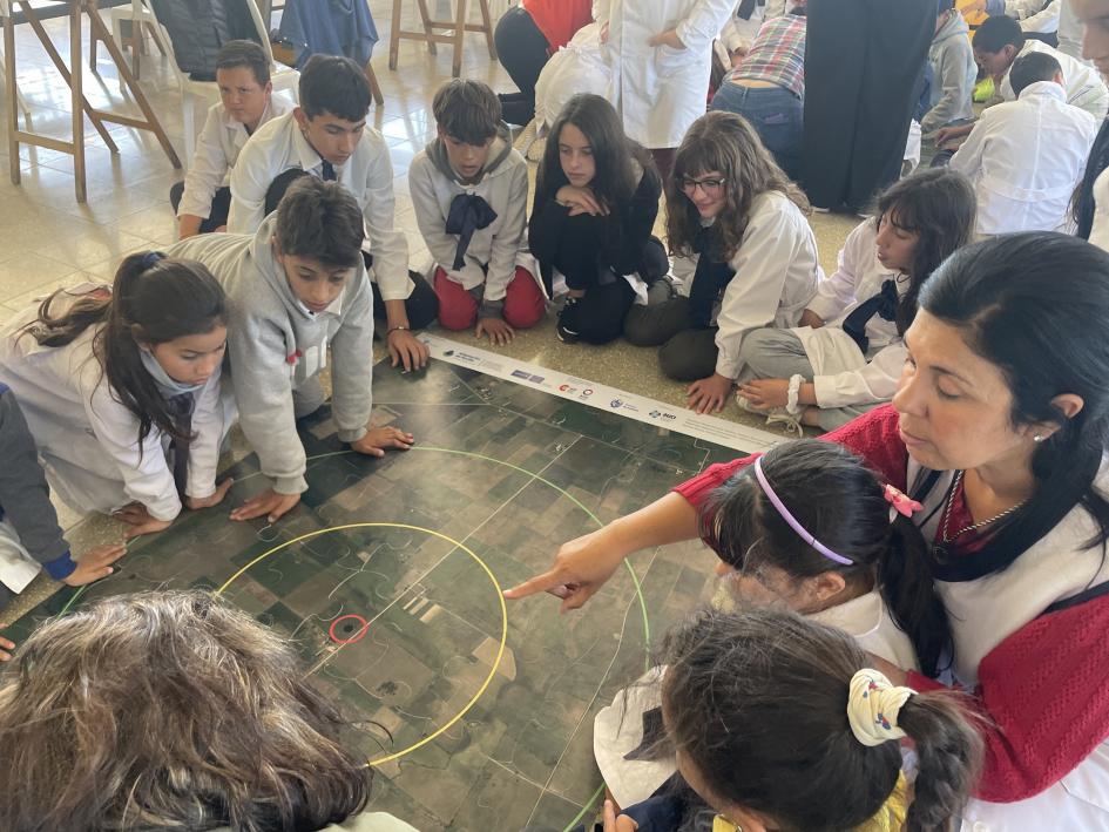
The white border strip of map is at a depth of 2.21 m.
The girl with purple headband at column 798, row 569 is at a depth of 1.23 m.
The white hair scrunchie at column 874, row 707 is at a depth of 0.94 m.
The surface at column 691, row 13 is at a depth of 2.88 m.
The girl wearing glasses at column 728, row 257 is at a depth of 2.18 m.
